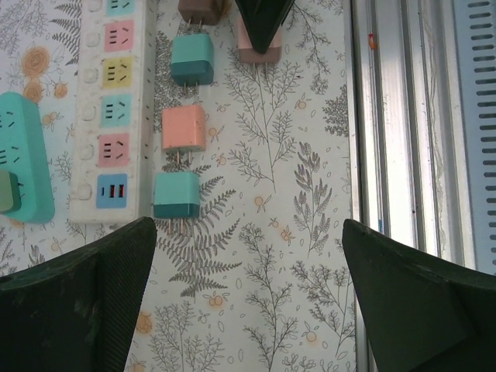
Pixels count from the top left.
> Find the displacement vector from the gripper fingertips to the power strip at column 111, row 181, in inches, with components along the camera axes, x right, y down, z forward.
(-5.3, -0.9, 6.1)
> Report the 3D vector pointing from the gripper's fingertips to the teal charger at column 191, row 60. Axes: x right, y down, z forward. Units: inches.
(-2.2, -5.8, 6.2)
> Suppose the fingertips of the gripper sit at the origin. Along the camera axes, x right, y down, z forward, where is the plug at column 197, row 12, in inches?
(-2.1, -8.1, 6.8)
